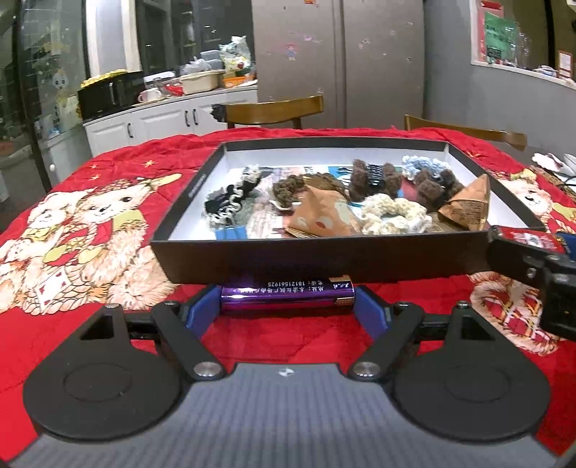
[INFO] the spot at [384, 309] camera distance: 10.5 cm
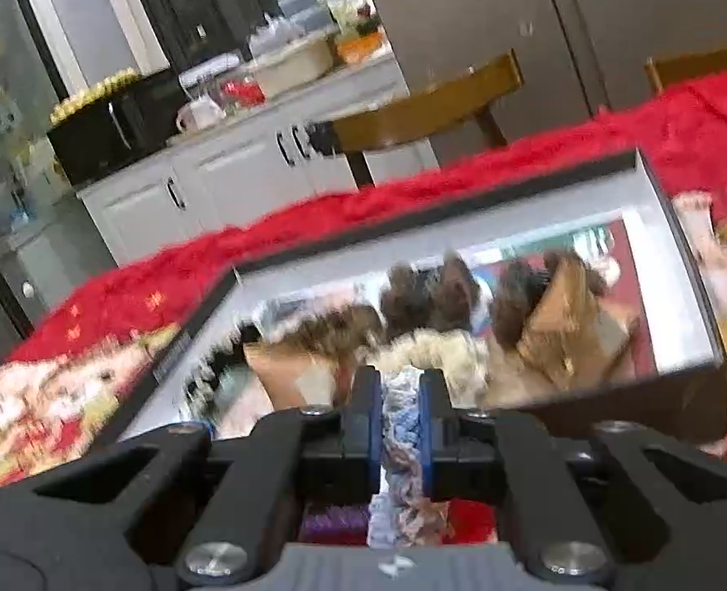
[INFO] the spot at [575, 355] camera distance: 23.4 cm
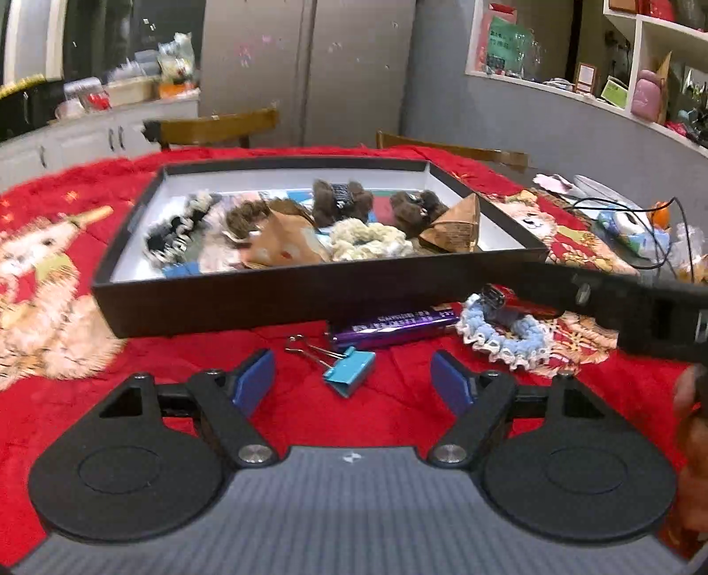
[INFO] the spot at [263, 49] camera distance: 105.4 cm
